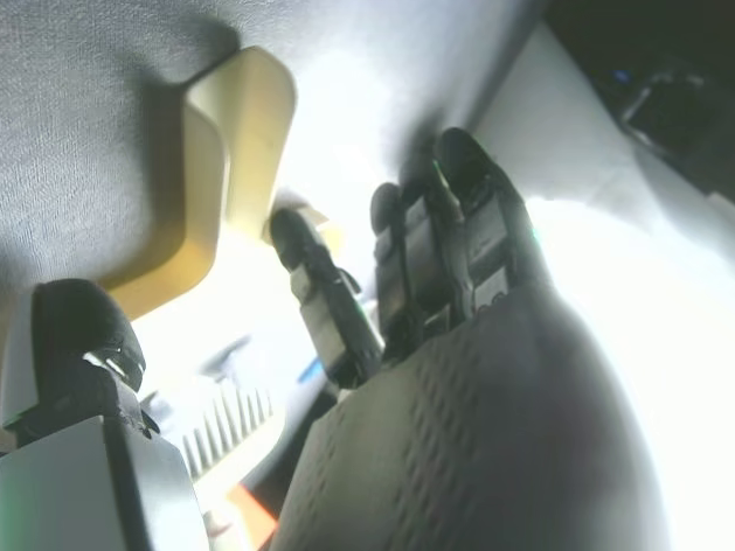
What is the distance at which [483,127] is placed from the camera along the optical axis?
1.202 feet

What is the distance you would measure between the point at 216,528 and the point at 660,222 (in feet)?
1.457

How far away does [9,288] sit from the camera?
12.8 centimetres

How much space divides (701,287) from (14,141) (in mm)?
439

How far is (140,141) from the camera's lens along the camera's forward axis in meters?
0.130

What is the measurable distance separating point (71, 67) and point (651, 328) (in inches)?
18.15

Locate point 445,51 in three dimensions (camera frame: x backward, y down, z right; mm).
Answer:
(-234, -134, 47)

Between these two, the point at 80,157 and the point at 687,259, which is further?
the point at 687,259

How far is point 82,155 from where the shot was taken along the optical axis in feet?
0.390

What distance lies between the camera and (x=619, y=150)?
11.56 inches

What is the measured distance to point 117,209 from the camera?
5.53 inches

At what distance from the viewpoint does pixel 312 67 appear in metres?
0.165

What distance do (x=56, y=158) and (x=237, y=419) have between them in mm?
250

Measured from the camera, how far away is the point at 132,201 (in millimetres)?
143

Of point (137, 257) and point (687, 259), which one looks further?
point (687, 259)

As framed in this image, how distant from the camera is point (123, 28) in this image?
0.342ft

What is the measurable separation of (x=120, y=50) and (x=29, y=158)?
0.038 metres

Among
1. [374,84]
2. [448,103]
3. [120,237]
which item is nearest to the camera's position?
[120,237]

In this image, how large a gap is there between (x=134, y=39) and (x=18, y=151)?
4.2 cm

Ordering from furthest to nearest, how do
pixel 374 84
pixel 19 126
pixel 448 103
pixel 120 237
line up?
pixel 448 103 → pixel 374 84 → pixel 120 237 → pixel 19 126

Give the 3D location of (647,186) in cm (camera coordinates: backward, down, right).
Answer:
(-29.7, -7.2, 22.5)

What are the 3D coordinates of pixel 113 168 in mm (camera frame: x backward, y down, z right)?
(-129, -34, -81)
